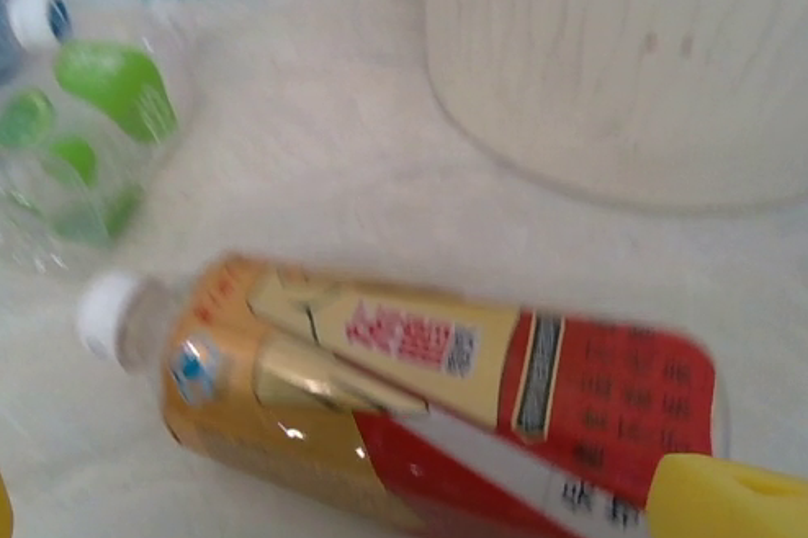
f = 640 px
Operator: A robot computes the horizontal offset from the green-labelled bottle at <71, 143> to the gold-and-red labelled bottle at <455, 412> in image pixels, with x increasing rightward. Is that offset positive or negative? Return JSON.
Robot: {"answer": "positive"}
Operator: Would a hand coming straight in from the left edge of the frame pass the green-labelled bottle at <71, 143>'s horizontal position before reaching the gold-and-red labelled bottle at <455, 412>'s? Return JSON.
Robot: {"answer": "yes"}
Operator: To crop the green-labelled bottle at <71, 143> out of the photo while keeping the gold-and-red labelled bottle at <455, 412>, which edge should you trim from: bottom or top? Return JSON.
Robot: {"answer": "top"}
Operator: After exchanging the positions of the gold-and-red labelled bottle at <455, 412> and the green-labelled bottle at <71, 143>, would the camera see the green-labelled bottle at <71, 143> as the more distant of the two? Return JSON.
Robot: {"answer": "no"}
